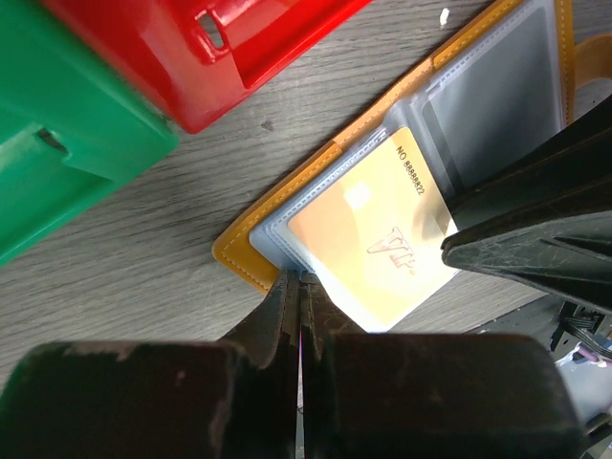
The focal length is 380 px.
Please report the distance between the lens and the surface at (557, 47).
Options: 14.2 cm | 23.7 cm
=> 14.2 cm
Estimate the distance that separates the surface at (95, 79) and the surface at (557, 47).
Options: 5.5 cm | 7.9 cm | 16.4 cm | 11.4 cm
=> 16.4 cm
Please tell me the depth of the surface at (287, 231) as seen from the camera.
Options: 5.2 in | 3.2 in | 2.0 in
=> 5.2 in
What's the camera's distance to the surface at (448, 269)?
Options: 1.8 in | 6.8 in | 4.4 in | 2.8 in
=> 6.8 in
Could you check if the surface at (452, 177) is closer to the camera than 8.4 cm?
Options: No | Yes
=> No
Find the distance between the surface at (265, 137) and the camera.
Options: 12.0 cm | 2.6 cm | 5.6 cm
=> 12.0 cm
